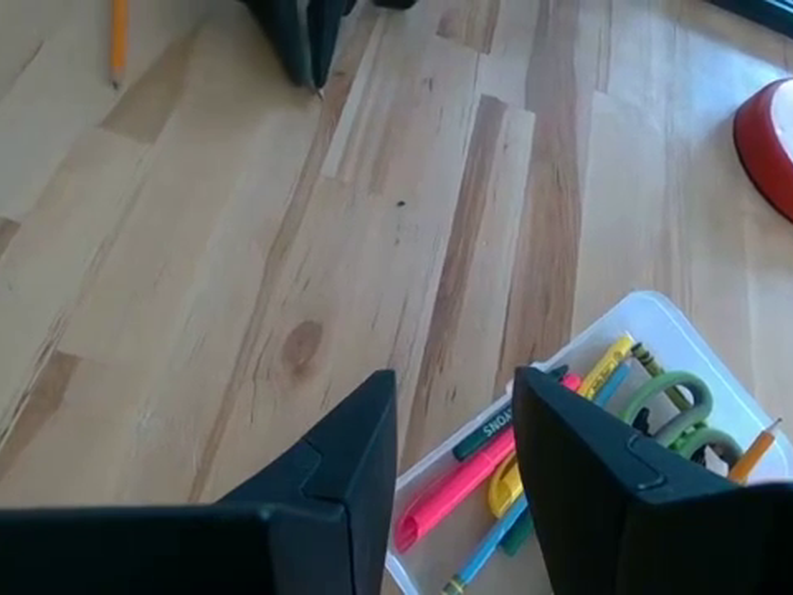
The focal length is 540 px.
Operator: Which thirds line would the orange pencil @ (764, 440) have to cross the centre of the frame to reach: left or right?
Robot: Left
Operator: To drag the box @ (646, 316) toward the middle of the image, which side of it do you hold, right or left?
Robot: Left
